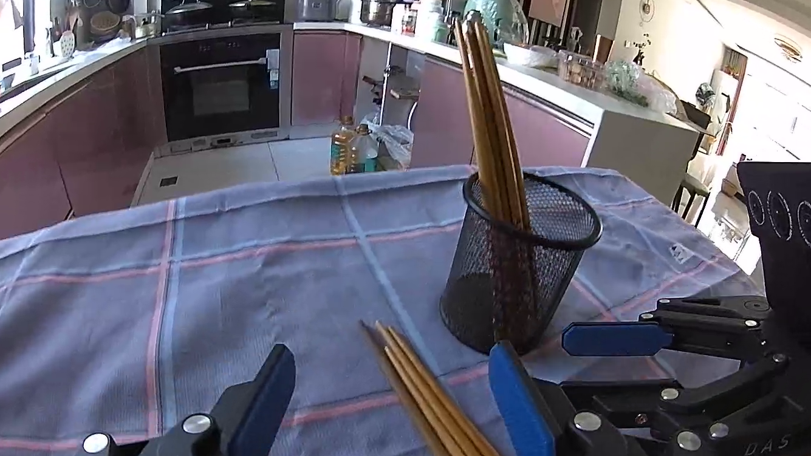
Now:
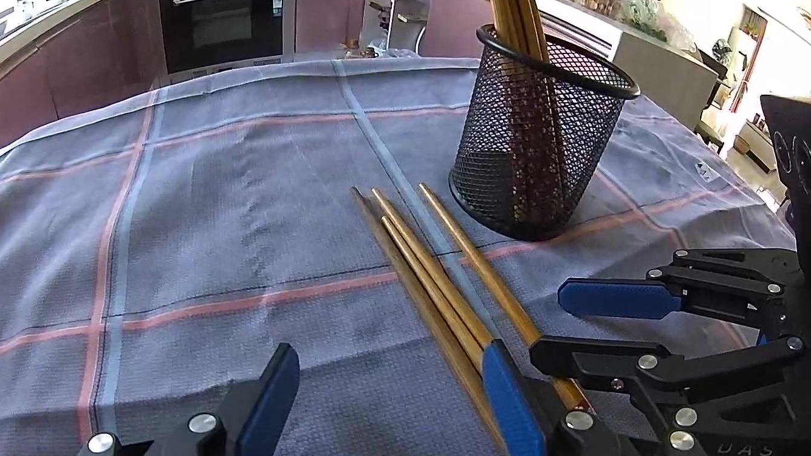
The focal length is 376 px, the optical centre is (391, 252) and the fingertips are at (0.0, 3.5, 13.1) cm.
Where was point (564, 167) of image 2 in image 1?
[537, 295]
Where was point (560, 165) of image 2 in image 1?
[534, 294]
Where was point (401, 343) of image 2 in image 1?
[403, 452]
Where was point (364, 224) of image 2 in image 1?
[370, 354]
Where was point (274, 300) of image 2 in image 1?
[303, 420]
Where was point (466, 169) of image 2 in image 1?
[454, 300]
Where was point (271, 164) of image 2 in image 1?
[288, 294]
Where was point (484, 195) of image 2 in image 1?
[469, 321]
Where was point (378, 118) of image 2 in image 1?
[377, 242]
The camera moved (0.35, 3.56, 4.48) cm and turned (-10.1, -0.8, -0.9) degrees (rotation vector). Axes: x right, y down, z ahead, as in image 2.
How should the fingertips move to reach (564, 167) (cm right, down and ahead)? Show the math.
Same point in image 1: (537, 295)
Lens distortion: too large to triangulate
Depth: about 16.7 cm
Right of the camera: about 8.5 cm
Down from the camera: about -4.2 cm
From the fingertips = (right, down, depth) - fingertips = (8.5, -4.2, 16.7) - (0.0, 3.5, 13.1) = (8.5, -7.7, 3.6) cm
Between the fingers? no
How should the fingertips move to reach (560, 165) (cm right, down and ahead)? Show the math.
Same point in image 1: (534, 294)
Lens distortion: too large to triangulate
Depth: about 16.6 cm
Right of the camera: about 8.2 cm
Down from the camera: about -4.3 cm
From the fingertips = (right, down, depth) - fingertips = (8.2, -4.3, 16.6) - (0.0, 3.5, 13.1) = (8.2, -7.8, 3.5) cm
Between the fingers? no
